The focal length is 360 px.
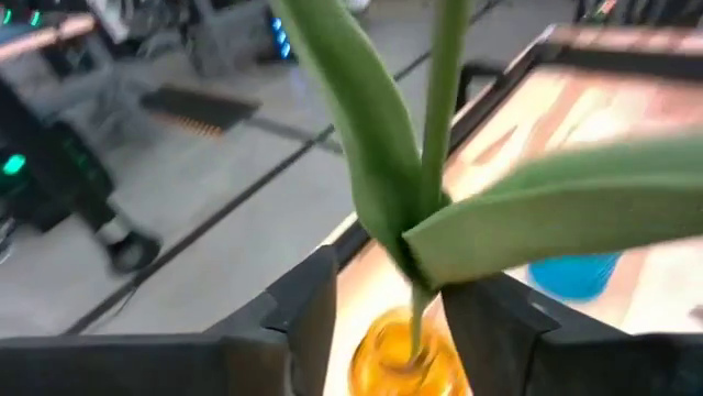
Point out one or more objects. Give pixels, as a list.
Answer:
- green flower sprig (423, 165)

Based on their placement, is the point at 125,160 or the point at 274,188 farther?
the point at 125,160

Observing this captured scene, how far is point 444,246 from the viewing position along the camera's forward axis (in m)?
0.081

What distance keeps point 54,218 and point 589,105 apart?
2614 mm

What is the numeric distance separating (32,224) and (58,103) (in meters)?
0.727

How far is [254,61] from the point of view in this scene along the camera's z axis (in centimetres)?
350.2

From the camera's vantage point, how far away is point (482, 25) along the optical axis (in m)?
3.075

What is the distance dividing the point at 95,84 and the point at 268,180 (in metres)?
1.242

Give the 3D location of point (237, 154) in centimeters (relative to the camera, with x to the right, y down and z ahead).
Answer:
(-74.1, -29.7, 224.8)

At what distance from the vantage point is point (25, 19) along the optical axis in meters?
1.961

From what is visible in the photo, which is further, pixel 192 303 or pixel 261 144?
pixel 261 144

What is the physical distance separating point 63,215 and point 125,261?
2.619 feet

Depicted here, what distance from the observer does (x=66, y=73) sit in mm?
2211

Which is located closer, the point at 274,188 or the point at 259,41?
the point at 274,188

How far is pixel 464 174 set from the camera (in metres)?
0.445

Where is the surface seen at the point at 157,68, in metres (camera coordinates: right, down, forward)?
(-2.117, -1.422, 3.783)

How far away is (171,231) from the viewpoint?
1.804 m

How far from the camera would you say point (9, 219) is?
207.2 centimetres
